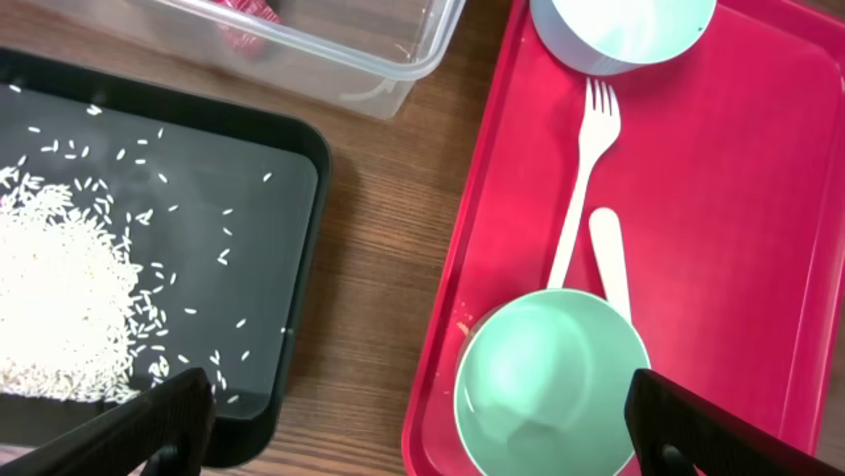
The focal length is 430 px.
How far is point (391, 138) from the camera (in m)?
0.281
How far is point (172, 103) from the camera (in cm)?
23.7
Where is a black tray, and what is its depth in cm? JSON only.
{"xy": [227, 143], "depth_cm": 26.0}
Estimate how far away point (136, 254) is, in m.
0.248
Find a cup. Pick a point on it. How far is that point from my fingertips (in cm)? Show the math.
Where the fingertips would meet: at (419, 391), depth ≈ 9.5 cm
Cup: at (609, 37), depth ≈ 30.5 cm
Forward = object depth − fingertip depth = 30.5 − 9.5 = 21.0 cm
Right of the fingertips ≈ 13.4 cm
Down from the fingertips ≈ -17.8 cm
Distance = √(forward² + right² + down²) = √(21.0² + 13.4² + (-17.8)²) = 30.6 cm
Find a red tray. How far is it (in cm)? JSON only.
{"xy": [717, 179], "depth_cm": 32.0}
